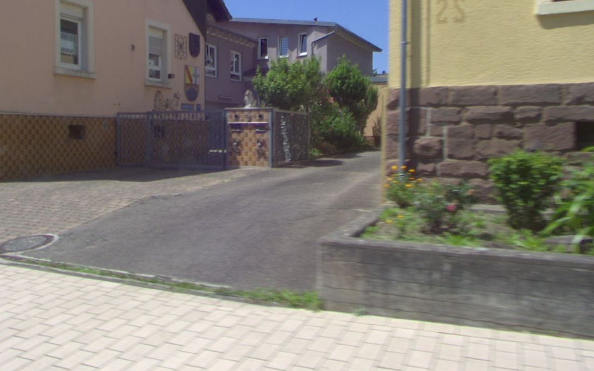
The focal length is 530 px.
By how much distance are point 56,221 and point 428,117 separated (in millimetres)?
5111

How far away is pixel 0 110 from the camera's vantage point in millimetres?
10143

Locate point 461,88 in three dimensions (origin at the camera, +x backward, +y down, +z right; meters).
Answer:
(-6.51, -1.12, 1.96)

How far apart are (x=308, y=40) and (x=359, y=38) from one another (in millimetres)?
4088

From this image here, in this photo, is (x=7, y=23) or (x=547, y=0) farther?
(x=7, y=23)

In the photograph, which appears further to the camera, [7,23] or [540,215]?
[7,23]

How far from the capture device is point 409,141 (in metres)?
6.78

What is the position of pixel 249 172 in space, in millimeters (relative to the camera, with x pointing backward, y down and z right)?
(-11219, -274, -1027)

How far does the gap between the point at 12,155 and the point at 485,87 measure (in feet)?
29.7

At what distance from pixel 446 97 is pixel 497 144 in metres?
0.79

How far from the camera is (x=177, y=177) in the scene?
10.7 m

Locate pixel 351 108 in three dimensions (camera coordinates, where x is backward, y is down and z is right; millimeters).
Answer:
(-19026, -2647, 1905)

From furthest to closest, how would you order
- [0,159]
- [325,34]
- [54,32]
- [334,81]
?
1. [325,34]
2. [334,81]
3. [54,32]
4. [0,159]

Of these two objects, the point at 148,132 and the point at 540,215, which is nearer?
the point at 540,215

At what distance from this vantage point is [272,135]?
39.0 ft

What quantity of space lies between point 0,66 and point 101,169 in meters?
3.34

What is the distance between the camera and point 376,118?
2251cm

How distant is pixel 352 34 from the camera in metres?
27.9

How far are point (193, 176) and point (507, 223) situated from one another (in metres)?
6.68

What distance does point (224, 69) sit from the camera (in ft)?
83.0

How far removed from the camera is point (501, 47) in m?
6.35

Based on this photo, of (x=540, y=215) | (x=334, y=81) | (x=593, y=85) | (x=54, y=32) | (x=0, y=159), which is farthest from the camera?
(x=334, y=81)

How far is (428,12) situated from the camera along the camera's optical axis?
6.58 m
